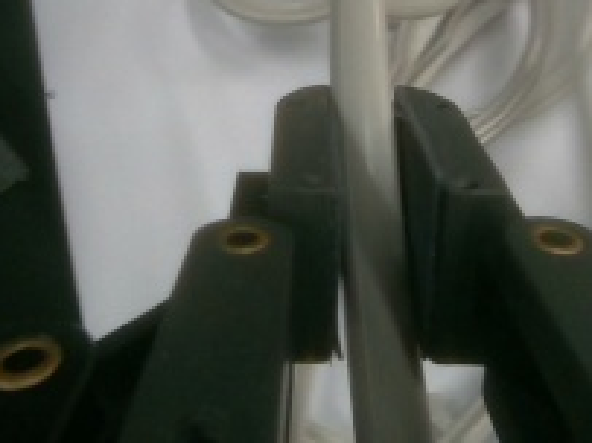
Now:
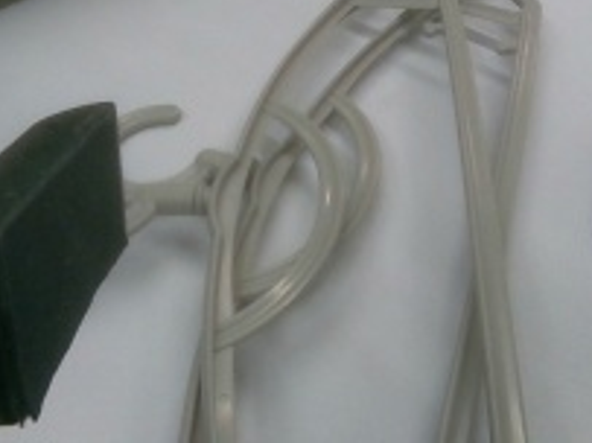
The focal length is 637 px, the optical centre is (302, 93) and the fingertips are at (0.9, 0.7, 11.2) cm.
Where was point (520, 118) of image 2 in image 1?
out of view
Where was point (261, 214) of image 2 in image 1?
[446, 53]
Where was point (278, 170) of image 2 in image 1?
[484, 10]
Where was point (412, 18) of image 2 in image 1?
out of view
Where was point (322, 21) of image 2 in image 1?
out of view
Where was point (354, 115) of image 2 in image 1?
out of view
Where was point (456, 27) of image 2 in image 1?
out of view
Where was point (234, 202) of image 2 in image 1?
[427, 30]
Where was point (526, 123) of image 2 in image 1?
out of view
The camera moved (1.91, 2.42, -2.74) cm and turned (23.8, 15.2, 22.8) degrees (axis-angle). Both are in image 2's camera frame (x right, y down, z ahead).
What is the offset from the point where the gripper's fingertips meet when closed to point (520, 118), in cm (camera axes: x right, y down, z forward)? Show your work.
Match in image 1: out of view, so can't triangulate
Depth ~ 29.5 cm
Right of the camera = (x - centre x) * depth / focal length = (520 - 302) * 29.5 / 637 = 10.1 cm
Down from the camera = (y - centre y) * depth / focal length = (118 - 93) * 29.5 / 637 = 1.2 cm
Offset = (right, down, depth) - fingertips = (10.1, 1.2, 29.5) - (0.9, 0.7, 11.2) = (9.2, 0.5, 18.3) cm
Between the fingers? no
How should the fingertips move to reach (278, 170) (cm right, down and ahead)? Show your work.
Match in image 1: (484, 10)
Lens distortion: small
With the camera's turn undone = (484, 10) rotated by (-23.8, -15.2, -22.8) degrees = (321, 242)
Shift in y = 242 - 170 = 72 px
Pixels from centre = 242 - 93 = 149 px
Depth = (focal length * move down - pixels from centre * move ahead) / shift = (637 * 2.42 - 149 * (-2.74)) / 72 = (1541.54 - (-408.26)) / 72 = 1949.8 / 72 = 27.1 cm
Right of the camera = (x - centre x) * depth / focal length = (278 - 302) * 27.1 / 637 = -1.0 cm
Down from the camera = (y - centre y) * depth / focal length = (170 - 93) * 27.1 / 637 = 3.3 cm
Offset = (right, down, depth) - fingertips = (-1.0, 3.3, 27.1) - (0.9, 0.7, 11.2) = (-1.9, 2.6, 15.9) cm
Between the fingers? no
